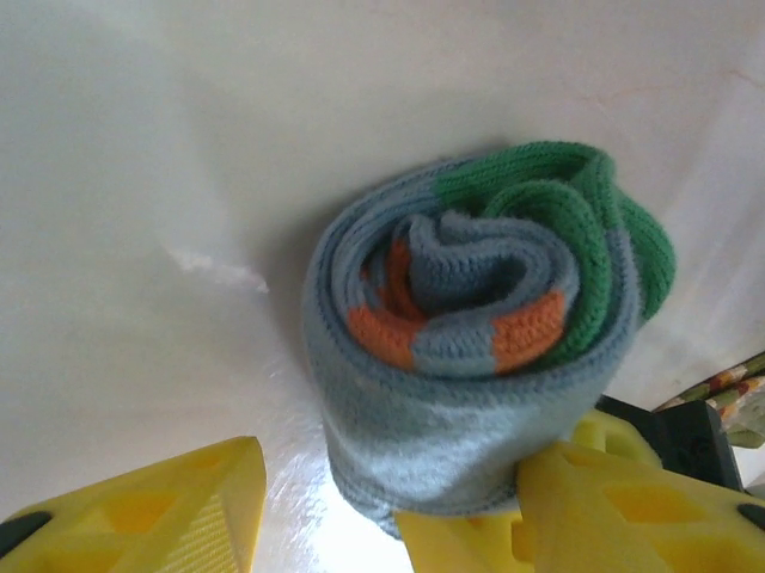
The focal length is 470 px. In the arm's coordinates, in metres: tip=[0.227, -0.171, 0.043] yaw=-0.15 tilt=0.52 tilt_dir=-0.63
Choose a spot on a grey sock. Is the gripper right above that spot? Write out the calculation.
Grey sock: pixel (466, 358)
Where the gripper would land: (391, 460)
Offset right in the picture ≈ 0.007 m
Offset up in the picture ≈ 0.035 m
Picture right, in the arm's axes = (cos(yaw), sin(yaw)) = (cos(-0.15), sin(-0.15)) = (0.989, -0.149)
Picture up, in the arm's axes = (-sin(yaw), cos(yaw)) = (0.149, 0.989)
Move = offset right · picture right + offset up · picture up = 0.007 · (0.989, -0.149) + 0.035 · (0.149, 0.989) = (0.012, 0.034) m
New position = tip + move = (0.227, -0.171) + (0.012, 0.034) = (0.239, -0.137) m
Distance to move = √(0.012² + 0.034²) = 0.036 m
Lined up (within 0.02 m)? 0.036 ≥ 0.02, so no
